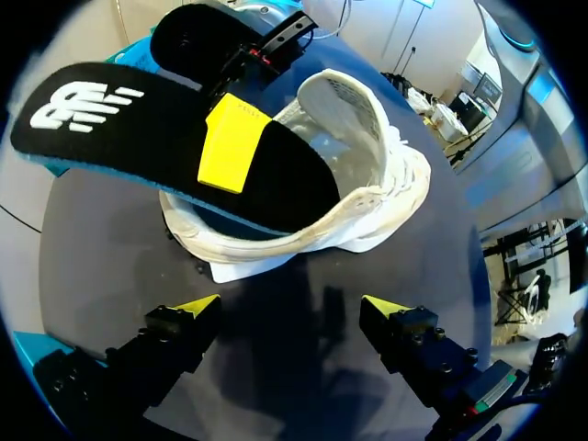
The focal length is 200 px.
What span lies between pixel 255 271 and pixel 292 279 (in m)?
0.04

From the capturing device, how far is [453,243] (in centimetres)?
22.2

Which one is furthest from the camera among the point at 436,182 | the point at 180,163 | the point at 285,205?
the point at 436,182

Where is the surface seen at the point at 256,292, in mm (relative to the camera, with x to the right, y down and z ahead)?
(-36, 68, 184)

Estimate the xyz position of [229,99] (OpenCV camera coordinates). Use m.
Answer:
(-0.025, -0.050, 0.064)

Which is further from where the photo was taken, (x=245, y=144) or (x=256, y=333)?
(x=256, y=333)

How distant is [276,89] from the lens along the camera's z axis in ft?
0.97

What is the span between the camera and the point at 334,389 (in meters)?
0.15

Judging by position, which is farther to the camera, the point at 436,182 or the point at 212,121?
the point at 436,182

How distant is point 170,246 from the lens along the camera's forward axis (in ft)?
0.62

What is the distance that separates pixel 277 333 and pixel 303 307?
3.7 cm

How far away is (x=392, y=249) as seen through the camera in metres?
0.21

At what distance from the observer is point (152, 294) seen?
16.9 centimetres

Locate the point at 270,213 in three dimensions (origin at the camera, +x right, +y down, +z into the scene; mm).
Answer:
(-10, -5, 93)

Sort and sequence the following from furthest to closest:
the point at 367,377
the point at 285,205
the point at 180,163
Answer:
1. the point at 367,377
2. the point at 285,205
3. the point at 180,163

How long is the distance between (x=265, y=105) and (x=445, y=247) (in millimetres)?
358

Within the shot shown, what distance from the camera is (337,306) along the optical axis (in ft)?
0.61

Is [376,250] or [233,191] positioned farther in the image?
[376,250]

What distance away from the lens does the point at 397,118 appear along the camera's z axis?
30.3cm

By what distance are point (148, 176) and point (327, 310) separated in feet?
0.62

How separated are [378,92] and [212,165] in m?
0.44

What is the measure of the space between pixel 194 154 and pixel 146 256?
0.19 m

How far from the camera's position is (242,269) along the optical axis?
17.3cm
